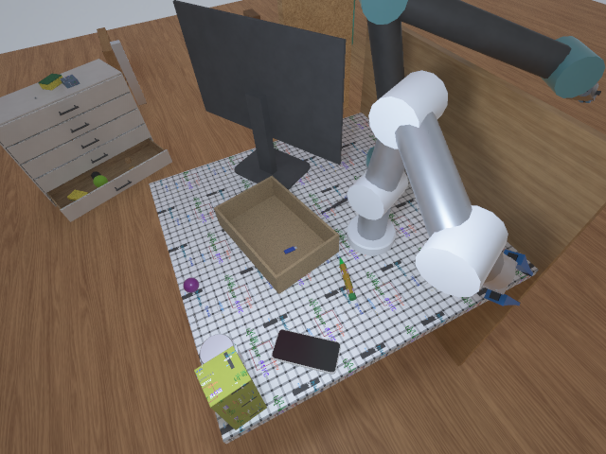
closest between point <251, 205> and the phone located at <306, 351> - the phone located at <306, 351>
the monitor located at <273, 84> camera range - 900 mm
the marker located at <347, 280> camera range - 856 mm
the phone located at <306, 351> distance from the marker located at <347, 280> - 200 mm
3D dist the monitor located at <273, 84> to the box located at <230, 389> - 724 mm
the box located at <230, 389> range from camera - 542 mm
